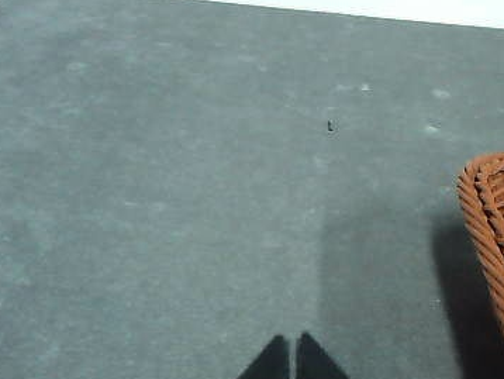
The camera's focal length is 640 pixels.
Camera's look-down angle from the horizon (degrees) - 32°
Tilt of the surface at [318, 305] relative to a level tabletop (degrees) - 0°
